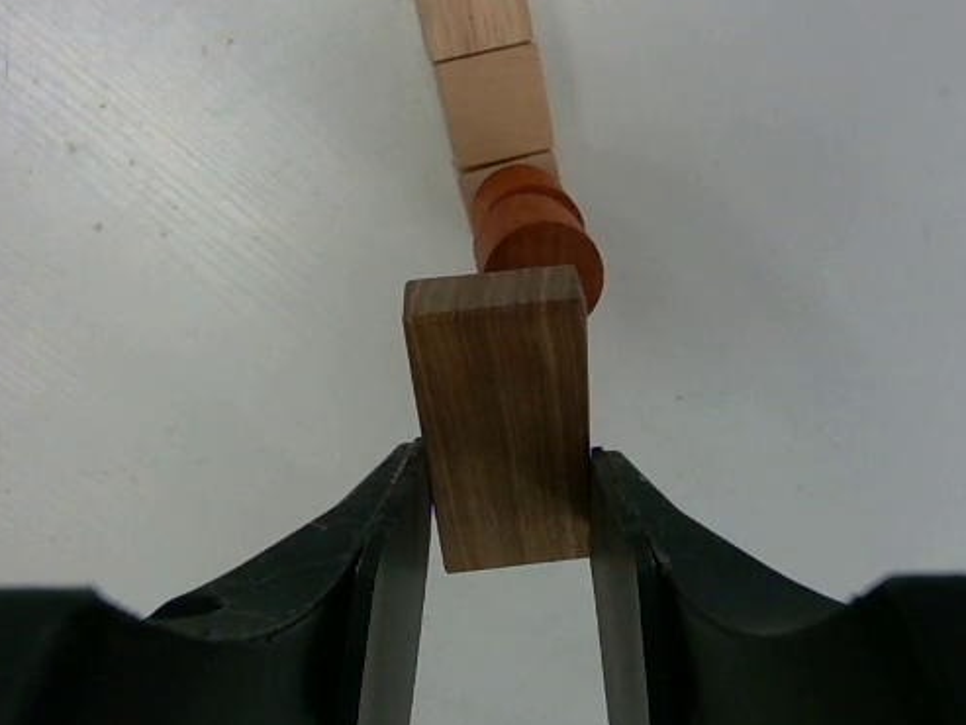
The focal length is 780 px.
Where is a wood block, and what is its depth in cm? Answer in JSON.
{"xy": [496, 339], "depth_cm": 12.7}
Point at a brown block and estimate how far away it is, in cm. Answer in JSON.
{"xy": [496, 104], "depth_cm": 21.9}
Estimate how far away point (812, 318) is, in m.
0.295
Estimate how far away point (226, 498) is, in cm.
29.6
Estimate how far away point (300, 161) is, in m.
0.247
